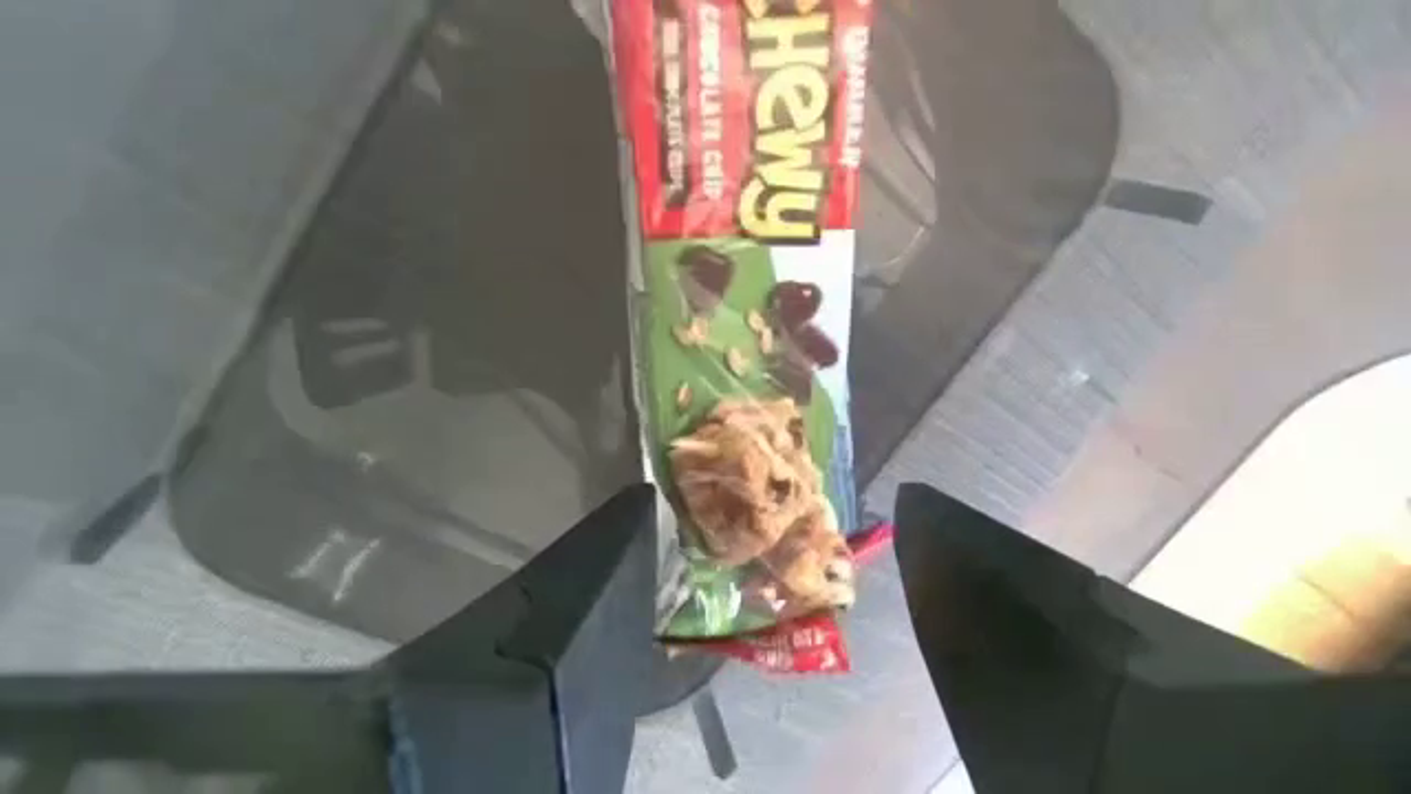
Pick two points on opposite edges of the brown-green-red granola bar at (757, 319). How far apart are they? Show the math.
Actual size ≈ 2.7 cm
Opposite edges: (631, 319), (849, 319)
Size in pixels = 849 − 631 = 218 px
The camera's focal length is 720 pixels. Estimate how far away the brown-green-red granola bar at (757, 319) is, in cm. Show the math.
Depth = focal length × actual size / size in pixels = 720 × 2.7 / 218 = 8.9 cm
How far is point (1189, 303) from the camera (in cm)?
15.7
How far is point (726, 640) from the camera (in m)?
0.099
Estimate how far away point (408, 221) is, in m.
0.111
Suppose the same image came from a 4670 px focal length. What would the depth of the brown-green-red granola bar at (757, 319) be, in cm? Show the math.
Depth = focal length × actual size / size in pixels = 4670 × 2.7 / 218 = 57.8 cm
